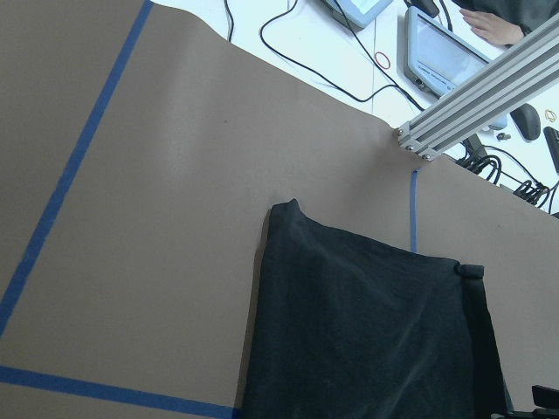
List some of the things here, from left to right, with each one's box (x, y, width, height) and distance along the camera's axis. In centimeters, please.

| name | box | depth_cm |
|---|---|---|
| dark green cloth | [242, 201, 264, 218] | 42.2 |
| grey tablet device | [404, 7, 103, 122] | 90.1 |
| black cable | [456, 144, 46, 41] | 76.2 |
| black computer mouse | [510, 103, 31, 38] | 101.1 |
| black cable | [514, 180, 35, 28] | 81.2 |

